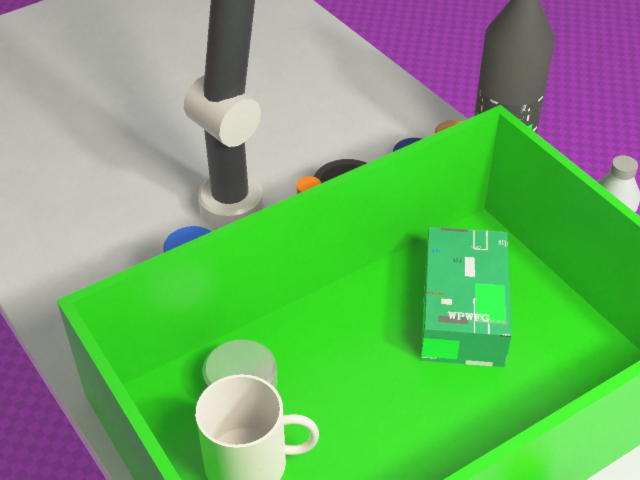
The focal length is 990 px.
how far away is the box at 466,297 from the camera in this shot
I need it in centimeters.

approximately 117.1 cm

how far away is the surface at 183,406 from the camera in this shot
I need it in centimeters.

approximately 113.8 cm

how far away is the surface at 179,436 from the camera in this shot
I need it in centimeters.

approximately 111.0 cm

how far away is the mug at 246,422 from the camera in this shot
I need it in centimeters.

approximately 110.6 cm

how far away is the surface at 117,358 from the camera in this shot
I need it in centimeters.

approximately 112.6 cm

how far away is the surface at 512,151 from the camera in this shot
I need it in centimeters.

approximately 125.3 cm

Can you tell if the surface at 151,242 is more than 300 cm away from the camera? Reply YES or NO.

NO

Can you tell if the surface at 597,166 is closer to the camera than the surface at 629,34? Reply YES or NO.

YES

